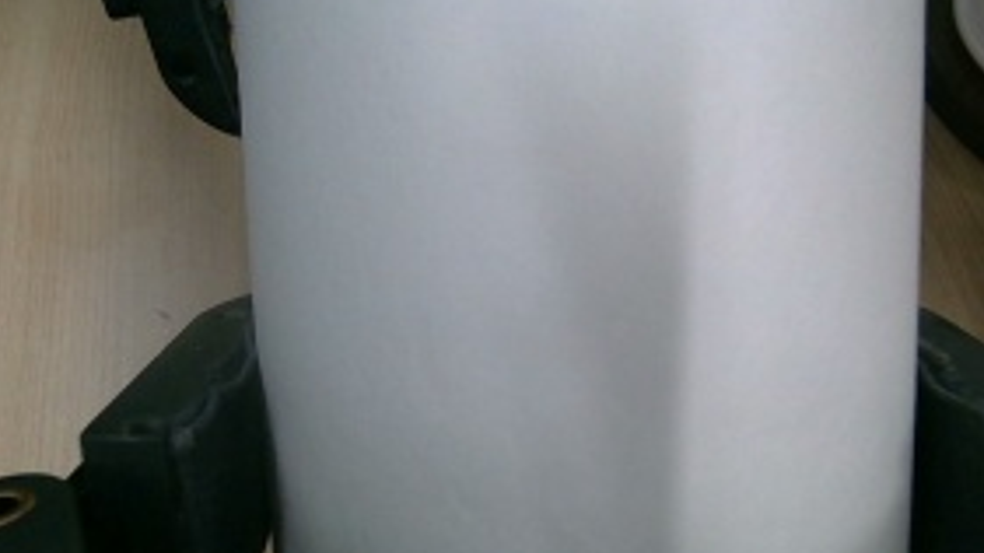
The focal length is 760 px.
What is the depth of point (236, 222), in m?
0.20
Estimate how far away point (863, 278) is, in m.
0.07
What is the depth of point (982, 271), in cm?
19.5
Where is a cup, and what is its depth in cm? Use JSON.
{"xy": [579, 299], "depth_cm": 5.9}
